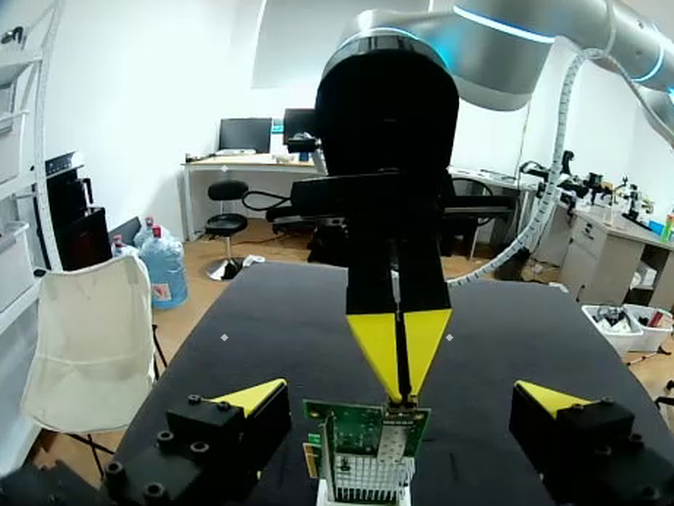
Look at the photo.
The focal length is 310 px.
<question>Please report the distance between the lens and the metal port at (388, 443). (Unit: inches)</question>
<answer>about 5.8 inches</answer>
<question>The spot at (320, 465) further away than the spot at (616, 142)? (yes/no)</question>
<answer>no</answer>
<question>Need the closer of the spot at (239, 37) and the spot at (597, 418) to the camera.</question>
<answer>the spot at (597, 418)</answer>
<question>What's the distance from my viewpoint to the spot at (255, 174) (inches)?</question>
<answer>about 115.3 inches</answer>
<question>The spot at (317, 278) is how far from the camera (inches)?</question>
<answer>about 22.4 inches</answer>
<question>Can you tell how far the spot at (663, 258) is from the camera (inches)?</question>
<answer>about 50.5 inches</answer>
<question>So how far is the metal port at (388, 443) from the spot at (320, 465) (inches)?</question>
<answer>about 2.0 inches</answer>
